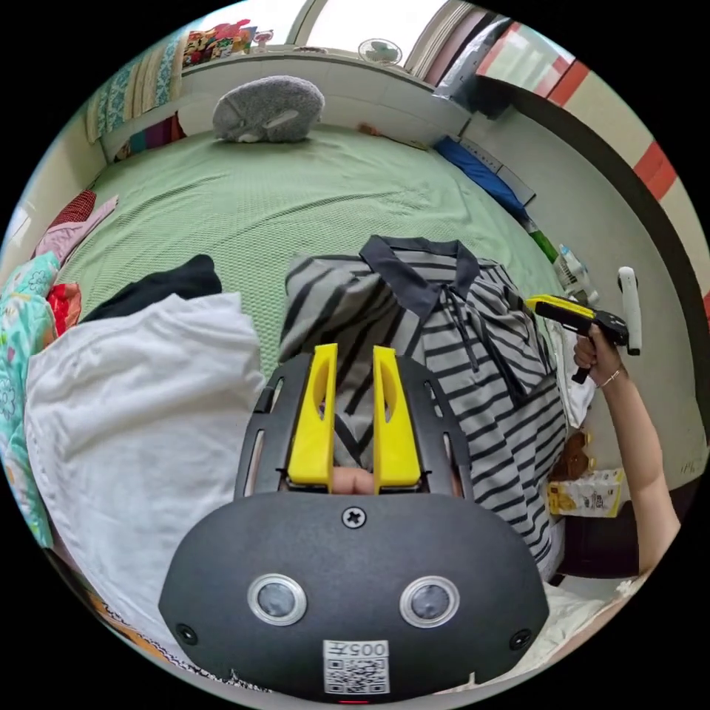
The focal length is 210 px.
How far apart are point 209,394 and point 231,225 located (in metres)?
0.306

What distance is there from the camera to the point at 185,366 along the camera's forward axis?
0.101 m

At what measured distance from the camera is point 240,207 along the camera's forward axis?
0.282 metres

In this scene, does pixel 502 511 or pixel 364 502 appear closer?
pixel 364 502

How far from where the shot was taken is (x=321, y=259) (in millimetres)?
280

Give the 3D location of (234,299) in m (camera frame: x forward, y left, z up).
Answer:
(0.132, 0.090, 0.043)

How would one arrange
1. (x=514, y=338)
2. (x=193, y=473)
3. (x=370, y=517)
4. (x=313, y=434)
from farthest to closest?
(x=514, y=338) → (x=193, y=473) → (x=313, y=434) → (x=370, y=517)

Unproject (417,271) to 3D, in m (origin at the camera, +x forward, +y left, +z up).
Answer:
(0.327, -0.102, 0.148)

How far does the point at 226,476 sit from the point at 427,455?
0.429 ft

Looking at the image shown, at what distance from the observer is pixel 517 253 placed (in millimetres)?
510

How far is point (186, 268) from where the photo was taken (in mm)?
129

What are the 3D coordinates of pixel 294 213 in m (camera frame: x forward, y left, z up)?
(0.305, 0.111, 0.258)

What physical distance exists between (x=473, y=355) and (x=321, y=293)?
254 mm

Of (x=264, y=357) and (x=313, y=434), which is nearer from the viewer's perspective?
(x=313, y=434)

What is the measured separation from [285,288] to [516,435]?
428 millimetres

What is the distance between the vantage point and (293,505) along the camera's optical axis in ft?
0.158

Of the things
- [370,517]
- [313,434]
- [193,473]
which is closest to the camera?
[370,517]

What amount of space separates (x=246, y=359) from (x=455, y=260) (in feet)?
1.378

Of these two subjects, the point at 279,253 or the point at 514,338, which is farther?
the point at 514,338

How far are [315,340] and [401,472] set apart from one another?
160 mm

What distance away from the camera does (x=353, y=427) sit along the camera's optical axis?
203mm

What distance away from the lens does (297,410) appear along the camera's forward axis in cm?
8.2

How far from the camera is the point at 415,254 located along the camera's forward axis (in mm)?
338
